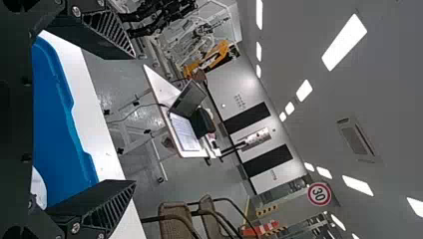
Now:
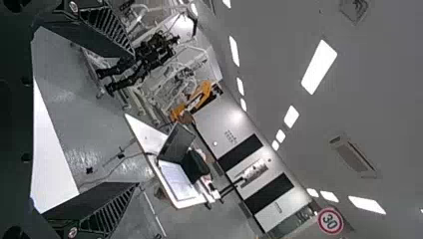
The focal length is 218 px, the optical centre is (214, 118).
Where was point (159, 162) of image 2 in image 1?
[170, 114]
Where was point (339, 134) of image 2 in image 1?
[348, 116]
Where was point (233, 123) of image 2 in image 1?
[245, 89]
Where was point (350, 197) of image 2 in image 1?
[344, 176]
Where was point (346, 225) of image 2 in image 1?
[333, 200]
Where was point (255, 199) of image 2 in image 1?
[253, 164]
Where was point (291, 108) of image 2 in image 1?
[306, 82]
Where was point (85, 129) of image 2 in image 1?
[102, 73]
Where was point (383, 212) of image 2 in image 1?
[371, 194]
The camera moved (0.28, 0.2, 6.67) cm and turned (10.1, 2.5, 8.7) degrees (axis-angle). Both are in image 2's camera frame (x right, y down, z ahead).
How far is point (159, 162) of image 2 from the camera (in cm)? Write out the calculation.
Match in image 1: (170, 114)
Lens distortion: small
With the camera's turn undone = (170, 114) rotated by (-10.1, -2.5, -8.7) degrees = (162, 160)
Shift in x = 162 - 159 = 3 px, too small to triangulate
Estimated depth ≈ 113.9 cm
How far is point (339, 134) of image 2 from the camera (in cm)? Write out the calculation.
Match in image 1: (348, 116)
Lens distortion: small
With the camera's turn undone = (348, 116) rotated by (-10.1, -2.5, -8.7) degrees = (337, 135)
Shift in x = 337 - 339 = -2 px, too small to triangulate
Estimated depth ≈ 375.4 cm
